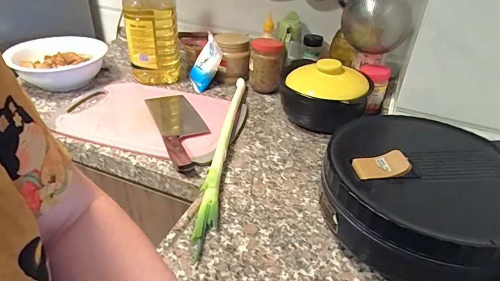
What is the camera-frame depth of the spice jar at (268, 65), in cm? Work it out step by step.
Opposite edges: (267, 38), (265, 94)
Real span across the line of sight ≈ 14.7 cm
Span in the image = √((267 - 265)² + (94 - 38)²) = 56 px
Focal length ≈ 350 px
Depth = focal length · real span / span in the image = 350 · 14.7 / 56 = 91.9 cm
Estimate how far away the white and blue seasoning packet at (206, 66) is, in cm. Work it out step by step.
Opposite edges: (216, 42), (194, 90)
Real span across the line of sight ≈ 14.7 cm
Span in the image = √((216 - 194)² + (90 - 42)²) = 53 px
Depth = focal length · real span / span in the image = 350 · 14.7 / 53 = 97.1 cm
